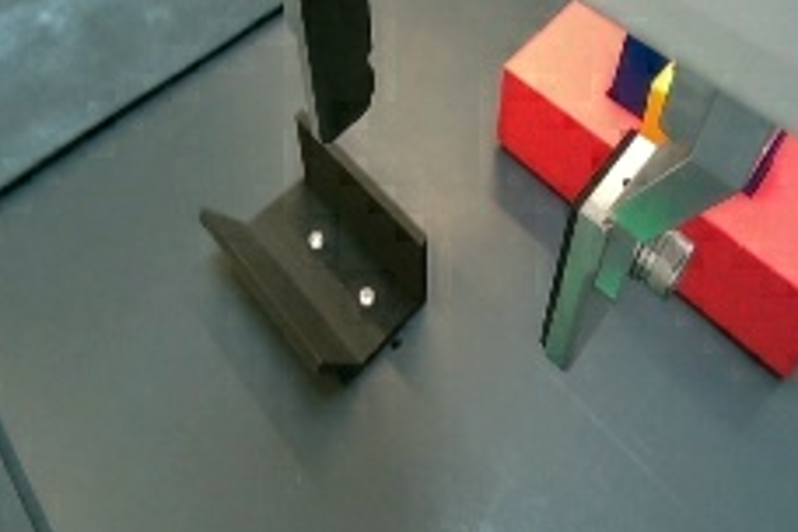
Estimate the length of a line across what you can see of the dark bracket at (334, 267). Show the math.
True span ≈ 12.0 cm
Edges: (271, 204), (397, 330)
Span in the image = √((397 − 271)² + (330 − 204)²) = 178 px
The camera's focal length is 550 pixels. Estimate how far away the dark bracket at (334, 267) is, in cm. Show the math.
Distance = focal length × true span / span in the image = 550 × 12.0 / 178 = 37.1 cm
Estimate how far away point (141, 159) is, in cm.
41.9
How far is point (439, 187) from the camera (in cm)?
40.6
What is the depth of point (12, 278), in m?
0.369
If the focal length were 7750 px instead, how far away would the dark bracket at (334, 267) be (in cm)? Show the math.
Distance = focal length × true span / span in the image = 7750 × 12.0 / 178 = 522.5 cm
